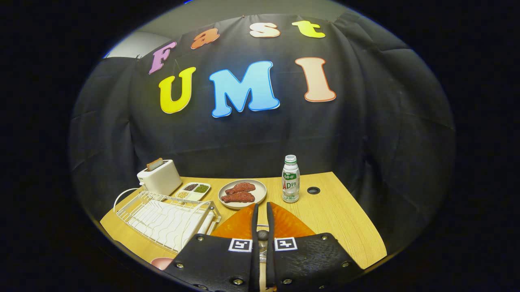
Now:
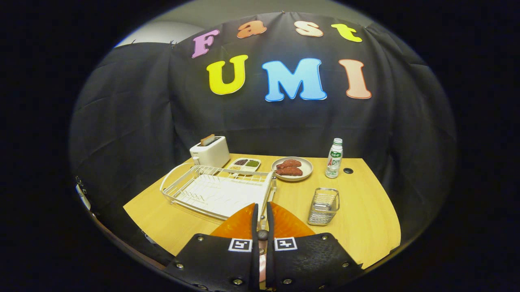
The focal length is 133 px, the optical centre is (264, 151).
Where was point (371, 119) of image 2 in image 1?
[339, 124]
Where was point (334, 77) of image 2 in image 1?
[290, 80]
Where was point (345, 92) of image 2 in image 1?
[303, 96]
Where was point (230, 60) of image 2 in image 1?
[180, 74]
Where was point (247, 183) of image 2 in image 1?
[192, 211]
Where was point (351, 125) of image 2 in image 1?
[314, 135]
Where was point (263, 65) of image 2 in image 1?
[210, 77]
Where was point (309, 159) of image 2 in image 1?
[266, 180]
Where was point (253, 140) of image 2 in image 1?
[204, 162]
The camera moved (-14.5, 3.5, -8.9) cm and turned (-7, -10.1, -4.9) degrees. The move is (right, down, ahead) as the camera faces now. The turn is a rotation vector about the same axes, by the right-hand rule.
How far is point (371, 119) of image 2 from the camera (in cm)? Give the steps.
Same point in image 1: (339, 124)
Lens distortion: too large to triangulate
Estimated depth: about 57.8 cm
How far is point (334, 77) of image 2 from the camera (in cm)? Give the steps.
Same point in image 1: (290, 80)
Lens distortion: too large to triangulate
Estimated depth: about 55.7 cm
